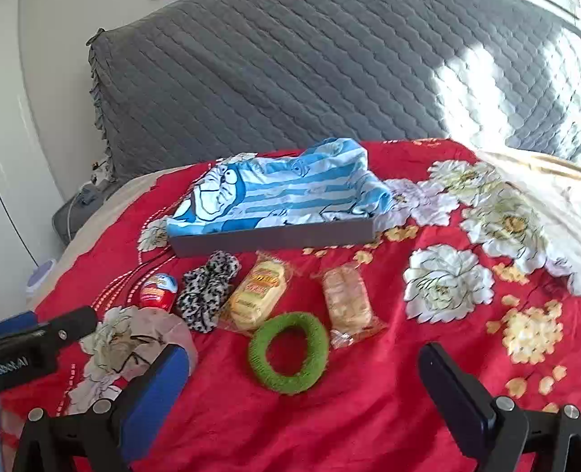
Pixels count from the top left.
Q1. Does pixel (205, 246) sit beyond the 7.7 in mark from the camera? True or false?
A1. True

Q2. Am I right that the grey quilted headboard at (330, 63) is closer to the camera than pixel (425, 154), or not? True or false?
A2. False

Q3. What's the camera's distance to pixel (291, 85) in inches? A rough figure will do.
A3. 27 in

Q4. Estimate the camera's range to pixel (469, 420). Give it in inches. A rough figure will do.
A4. 2 in

